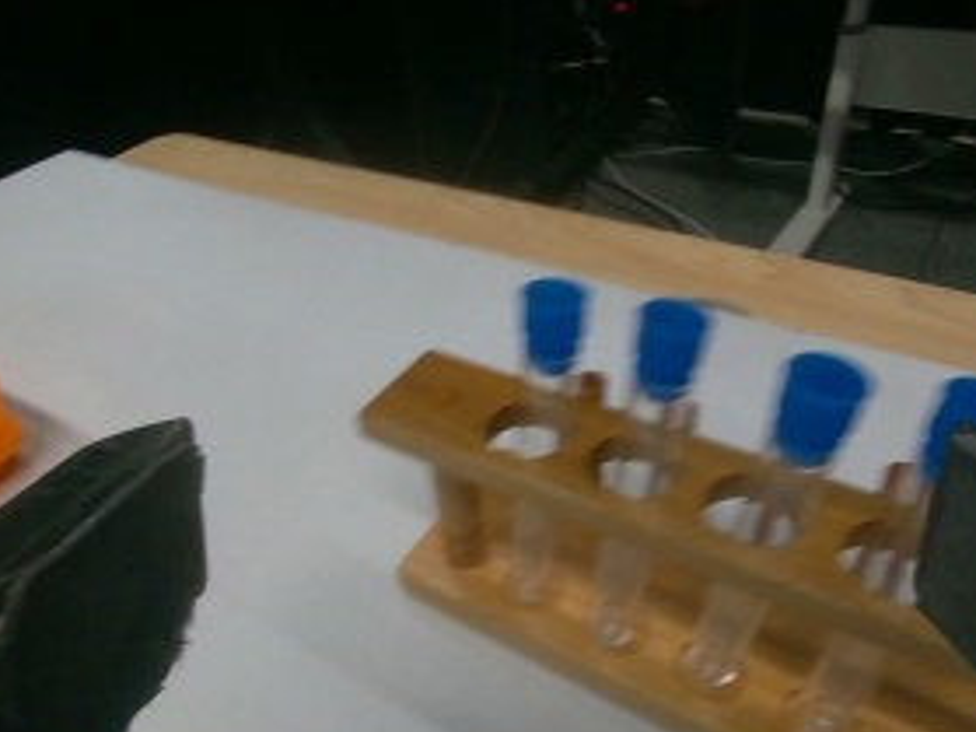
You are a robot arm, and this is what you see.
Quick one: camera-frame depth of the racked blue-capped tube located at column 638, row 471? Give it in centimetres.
About 18.5cm.
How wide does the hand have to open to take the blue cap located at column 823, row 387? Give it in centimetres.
Best guess: 1.3cm.
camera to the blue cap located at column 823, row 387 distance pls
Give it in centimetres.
About 14.3cm from the camera.
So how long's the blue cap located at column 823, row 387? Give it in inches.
0.9in.
